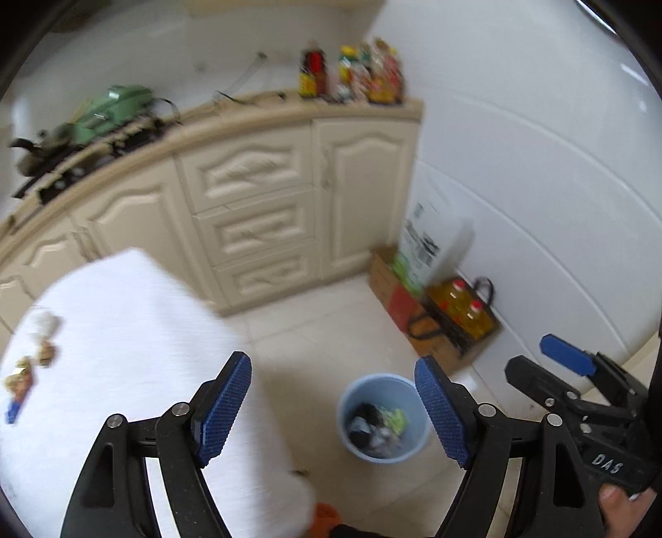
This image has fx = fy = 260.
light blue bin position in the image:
x=382, y=418
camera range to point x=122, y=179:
46.2 centimeters
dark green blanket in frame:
N
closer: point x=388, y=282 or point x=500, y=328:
point x=500, y=328
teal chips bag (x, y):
no teal chips bag in view
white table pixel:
x=132, y=352
